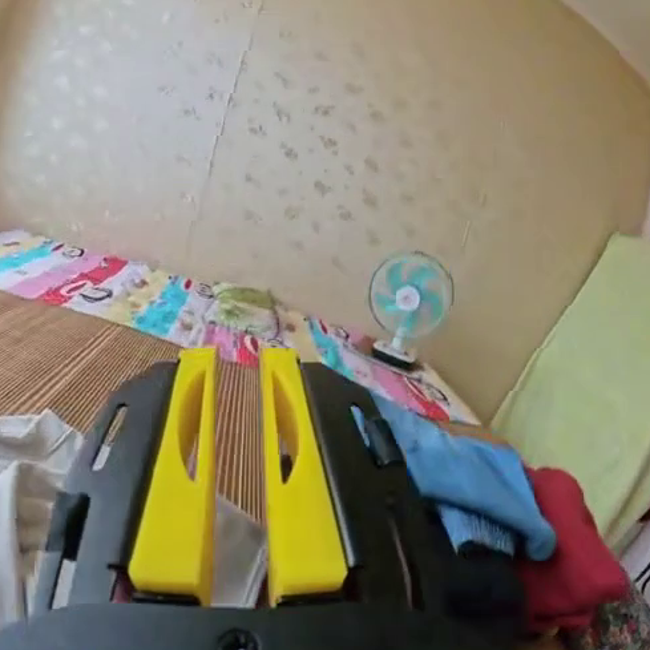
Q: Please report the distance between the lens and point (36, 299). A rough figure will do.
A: 1.0 m.
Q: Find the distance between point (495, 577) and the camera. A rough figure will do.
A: 0.3 m.
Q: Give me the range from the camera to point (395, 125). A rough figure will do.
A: 1.9 m.
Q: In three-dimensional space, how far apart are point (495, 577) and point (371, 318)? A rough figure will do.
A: 1.8 m.
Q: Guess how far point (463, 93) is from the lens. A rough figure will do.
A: 1.9 m.
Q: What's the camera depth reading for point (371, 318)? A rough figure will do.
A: 2.1 m.
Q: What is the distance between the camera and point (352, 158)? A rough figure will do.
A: 1.9 m.
